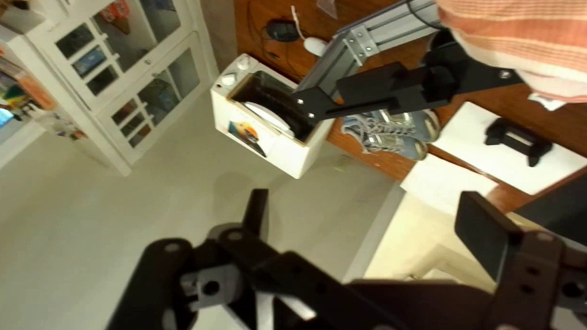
Assess if the toaster oven at (268,115) is at a larger distance from the camera than the spot at (71,291).

Nope

what depth is the spot at (46,76) at
Measure in cm. Roughly is fine.

Depth: 168 centimetres.

what is distance of the spot at (519,115) to the camera
Measure in cm. Roughly is fine.

I'd estimate 77 centimetres.

For the log: distance between the spot at (46,76) and the toaster oven at (268,115)? Measure in cm. Roughly is fine.

~133 centimetres

Say the depth of the spot at (124,134). Measure in cm. Roughly is fine.

231 centimetres, roughly.

Which of the two, the spot at (239,297) or the spot at (307,227), is further from the camera?

The spot at (307,227) is further away.

What distance is the spot at (287,233) from the camera at? Measure in cm. Roughly is fine.

Roughly 216 centimetres.

